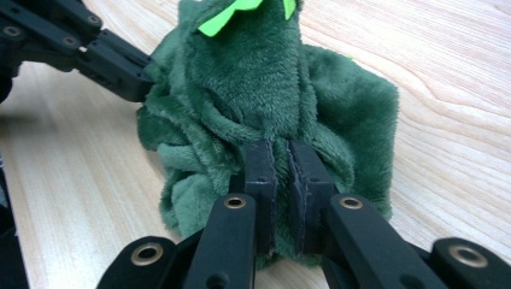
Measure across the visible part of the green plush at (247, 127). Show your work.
Physical size ≈ 13.9 cm
Opposite edges: (139, 120), (393, 138)
Apparent size = √((393 − 139)² + (138 − 120)²) = 255 px
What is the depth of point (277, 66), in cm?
9.4
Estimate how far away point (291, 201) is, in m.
0.084
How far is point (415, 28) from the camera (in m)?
0.204
